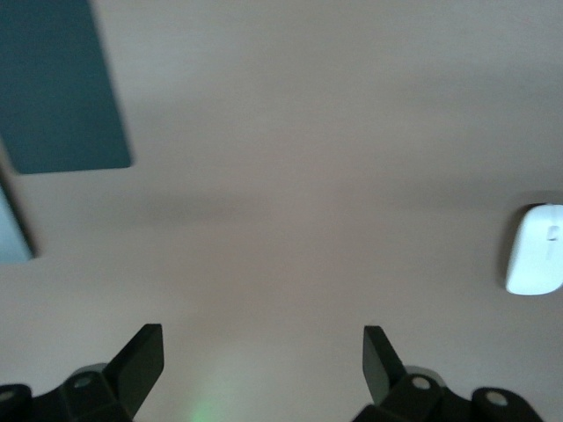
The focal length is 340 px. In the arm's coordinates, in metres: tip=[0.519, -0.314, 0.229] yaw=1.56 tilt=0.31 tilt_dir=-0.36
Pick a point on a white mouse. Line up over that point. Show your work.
White mouse: pixel (534, 272)
Going straight down, the gripper lands at: (296, 192)
Error right in the image ≈ 0.262 m
Error up in the image ≈ -0.083 m
Image right, in the arm's axes = (cos(yaw), sin(yaw)) = (cos(1.56), sin(1.56)) = (0.011, 1.000)
Image up, in the arm's axes = (-sin(yaw), cos(yaw)) = (-1.000, 0.011)
Move = error right × image right + error up × image up = 0.262 × (0.011, 1.000) + (-0.083) × (-1.000, 0.011) = (0.086, 0.261) m
New position = tip + move = (0.519, -0.314) + (0.086, 0.261) = (0.605, -0.053) m
Length of the move = √(0.086² + 0.261²) = 0.275 m
Already lined up (within 0.02 m)? 0.275 ≥ 0.02, so no
